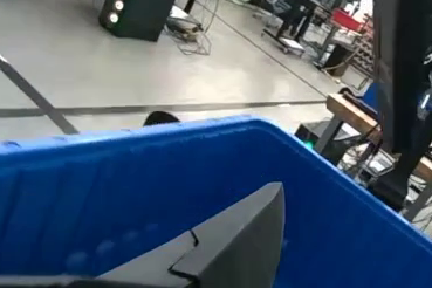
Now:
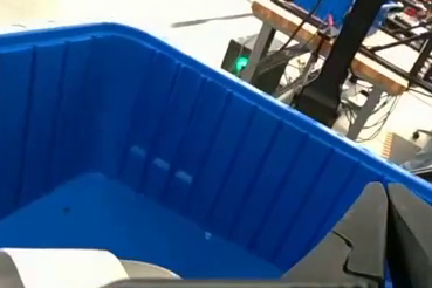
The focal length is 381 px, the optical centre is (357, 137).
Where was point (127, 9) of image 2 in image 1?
[215, 88]
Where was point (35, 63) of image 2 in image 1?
[217, 145]
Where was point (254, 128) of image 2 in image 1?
[345, 209]
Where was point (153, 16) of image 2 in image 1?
[237, 97]
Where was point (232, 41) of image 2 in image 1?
[301, 126]
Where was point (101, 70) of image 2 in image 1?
[245, 152]
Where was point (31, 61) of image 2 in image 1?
[216, 143]
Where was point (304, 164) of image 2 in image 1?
[380, 244]
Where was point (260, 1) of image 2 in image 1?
[334, 96]
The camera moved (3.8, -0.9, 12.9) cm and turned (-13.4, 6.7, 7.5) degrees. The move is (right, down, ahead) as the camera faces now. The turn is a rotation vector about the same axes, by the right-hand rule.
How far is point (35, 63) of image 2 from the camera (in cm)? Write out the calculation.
Same point in image 1: (217, 145)
Lens distortion: too large to triangulate
Depth ≈ 32.3 cm
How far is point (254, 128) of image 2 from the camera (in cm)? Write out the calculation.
Same point in image 1: (345, 209)
Lens distortion: small
Corrected for the turn = (345, 209) rotated by (13.4, -6.7, -7.5) degrees = (304, 123)
Shift in x = 304 − 254 = 50 px
Pixels from centre = 304 − 357 = -53 px
Depth = (focal length × move right − pixels from centre × move ahead) / shift = (381 × 3.8 − (-53) × 12.9) / 50 = (1447.8 − (-683.7)) / 50 = 2131.5 / 50 = 42.6 cm
